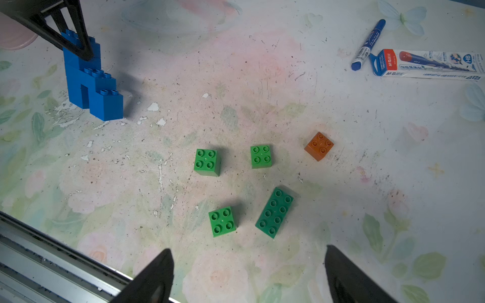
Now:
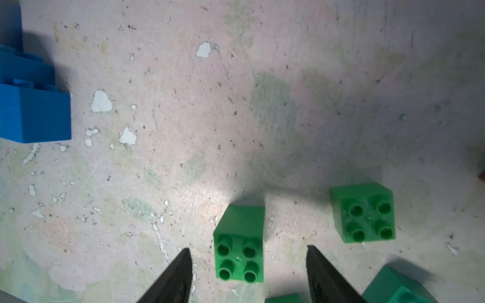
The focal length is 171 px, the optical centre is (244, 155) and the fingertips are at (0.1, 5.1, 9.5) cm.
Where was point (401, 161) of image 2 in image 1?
[277, 141]
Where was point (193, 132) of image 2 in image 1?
[193, 123]
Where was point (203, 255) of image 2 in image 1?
[184, 184]
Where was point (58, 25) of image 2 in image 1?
[146, 78]
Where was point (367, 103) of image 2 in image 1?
[263, 119]
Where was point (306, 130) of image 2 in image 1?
[241, 126]
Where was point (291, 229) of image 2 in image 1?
[232, 169]
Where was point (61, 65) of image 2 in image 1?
[139, 91]
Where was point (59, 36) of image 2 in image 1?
[144, 82]
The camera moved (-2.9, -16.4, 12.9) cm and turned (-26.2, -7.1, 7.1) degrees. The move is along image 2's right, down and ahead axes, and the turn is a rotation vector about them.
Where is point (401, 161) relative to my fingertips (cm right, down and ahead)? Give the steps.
Match in image 1: (277, 141)
Lens distortion: small
Without the rotation = (277, 141) rotated by (26.2, 7.1, -7.1) degrees = (300, 44)
Shift in y = 44 - 161 = -117 px
Pixels from centre = 44 - 155 = -111 px
Depth = (focal length · move down - pixels from centre · move ahead) / shift = (171 · (-16.4) - (-111) · 12.9) / (-117) = (-2804.4 - (-1431.9)) / (-117) = -1372.5 / (-117) = 11.7 cm
Right of the camera = (x - centre x) · depth / focal length = (401 - 244) · 11.7 / 171 = 10.7 cm
Down from the camera = (y - centre y) · depth / focal length = (161 - 155) · 11.7 / 171 = 0.4 cm
From the fingertips = (right, down, depth) - fingertips = (10.7, 0.4, 11.7) - (0.1, 5.1, 9.5) = (10.6, -4.7, 2.2) cm
Between the fingers? no
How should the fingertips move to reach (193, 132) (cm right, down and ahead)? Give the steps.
Match in image 1: (193, 123)
Lens distortion: small
Without the rotation = (193, 123) rotated by (26.2, 7.1, -7.1) degrees = (198, 38)
Shift in y = 38 - 132 = -94 px
Pixels from centre = 38 - 155 = -117 px
Depth = (focal length · move down - pixels from centre · move ahead) / shift = (171 · (-16.4) - (-117) · 12.9) / (-94) = (-2804.4 - (-1509.3)) / (-94) = -1295.1 / (-94) = 13.8 cm
Right of the camera = (x - centre x) · depth / focal length = (193 - 244) · 13.8 / 171 = -4.1 cm
Down from the camera = (y - centre y) · depth / focal length = (132 - 155) · 13.8 / 171 = -1.9 cm
From the fingertips = (right, down, depth) - fingertips = (-4.1, -1.9, 13.8) - (0.1, 5.1, 9.5) = (-4.2, -7.0, 4.3) cm
Between the fingers? no
